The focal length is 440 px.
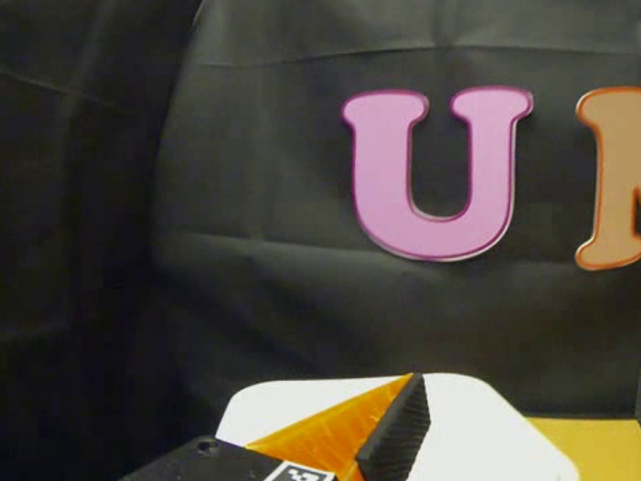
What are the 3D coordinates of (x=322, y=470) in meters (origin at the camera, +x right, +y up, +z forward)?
(-0.008, -0.067, 0.097)

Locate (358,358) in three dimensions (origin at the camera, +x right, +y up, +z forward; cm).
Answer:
(5.2, -24.3, 75.8)

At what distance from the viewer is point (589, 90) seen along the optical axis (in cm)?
47.3

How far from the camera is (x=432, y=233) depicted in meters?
0.64

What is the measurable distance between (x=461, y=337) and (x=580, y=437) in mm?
267

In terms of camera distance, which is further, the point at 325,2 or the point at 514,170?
the point at 325,2

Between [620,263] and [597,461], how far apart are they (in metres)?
0.34

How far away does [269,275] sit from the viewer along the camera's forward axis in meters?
0.79

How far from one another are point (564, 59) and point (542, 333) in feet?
1.61

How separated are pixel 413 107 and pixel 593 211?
0.33 metres

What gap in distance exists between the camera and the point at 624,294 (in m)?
0.50

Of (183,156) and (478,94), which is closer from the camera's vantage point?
(478,94)

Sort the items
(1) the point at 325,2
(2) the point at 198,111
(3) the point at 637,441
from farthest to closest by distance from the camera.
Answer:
(2) the point at 198,111 > (1) the point at 325,2 > (3) the point at 637,441

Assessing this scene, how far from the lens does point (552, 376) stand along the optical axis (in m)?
0.59

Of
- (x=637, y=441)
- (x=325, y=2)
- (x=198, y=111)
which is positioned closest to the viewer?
(x=637, y=441)

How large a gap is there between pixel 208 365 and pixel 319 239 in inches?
17.24

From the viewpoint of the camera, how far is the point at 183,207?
83.6 centimetres

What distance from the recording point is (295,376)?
0.83m

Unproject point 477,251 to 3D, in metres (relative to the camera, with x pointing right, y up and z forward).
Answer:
(0.235, -0.022, 0.606)

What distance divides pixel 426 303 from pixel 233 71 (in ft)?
2.02

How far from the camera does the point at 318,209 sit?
0.73 metres

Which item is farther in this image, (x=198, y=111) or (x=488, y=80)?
(x=198, y=111)

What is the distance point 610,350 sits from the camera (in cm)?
53.3
